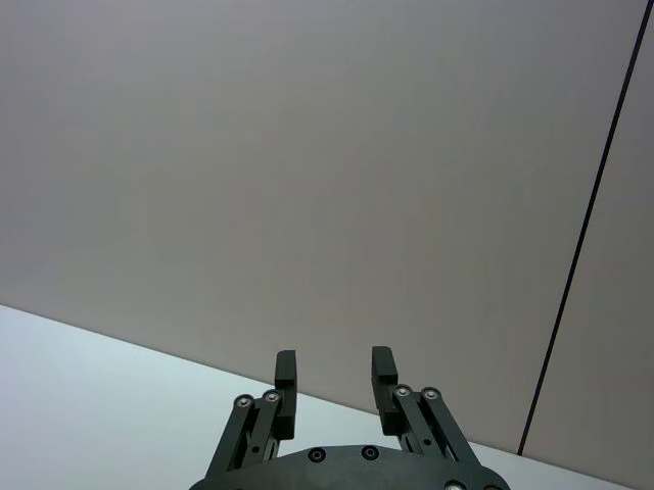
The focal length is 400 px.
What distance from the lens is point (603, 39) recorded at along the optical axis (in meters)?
0.33

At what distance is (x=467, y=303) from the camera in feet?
1.38

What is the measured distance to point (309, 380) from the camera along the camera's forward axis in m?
0.50

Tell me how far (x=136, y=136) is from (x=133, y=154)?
24 millimetres

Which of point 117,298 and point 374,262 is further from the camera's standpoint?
point 117,298

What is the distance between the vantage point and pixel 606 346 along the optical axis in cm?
38.8

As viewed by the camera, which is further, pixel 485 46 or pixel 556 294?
pixel 556 294

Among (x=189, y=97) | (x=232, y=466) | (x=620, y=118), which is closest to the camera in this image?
(x=232, y=466)

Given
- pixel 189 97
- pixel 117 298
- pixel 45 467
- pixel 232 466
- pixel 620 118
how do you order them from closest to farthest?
pixel 232 466 < pixel 620 118 < pixel 45 467 < pixel 189 97 < pixel 117 298

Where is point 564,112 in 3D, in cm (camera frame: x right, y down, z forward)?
(21.3, -11.8, 35.4)

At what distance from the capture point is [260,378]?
1.720 ft

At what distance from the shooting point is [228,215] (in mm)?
485

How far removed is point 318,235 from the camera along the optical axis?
0.46 metres

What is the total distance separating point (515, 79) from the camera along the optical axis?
360 millimetres

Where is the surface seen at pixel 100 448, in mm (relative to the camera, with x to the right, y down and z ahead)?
(-226, 206, 402)

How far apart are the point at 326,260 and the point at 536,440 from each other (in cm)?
30.1

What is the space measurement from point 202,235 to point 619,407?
0.49 meters

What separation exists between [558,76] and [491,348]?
27.0cm

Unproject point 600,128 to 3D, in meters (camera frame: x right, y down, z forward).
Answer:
(0.241, -0.103, 0.349)

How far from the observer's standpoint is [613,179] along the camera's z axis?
1.163 ft

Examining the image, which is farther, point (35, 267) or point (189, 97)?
point (35, 267)

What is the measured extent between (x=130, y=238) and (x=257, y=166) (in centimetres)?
21.6

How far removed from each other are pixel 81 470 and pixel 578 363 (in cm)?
49.5
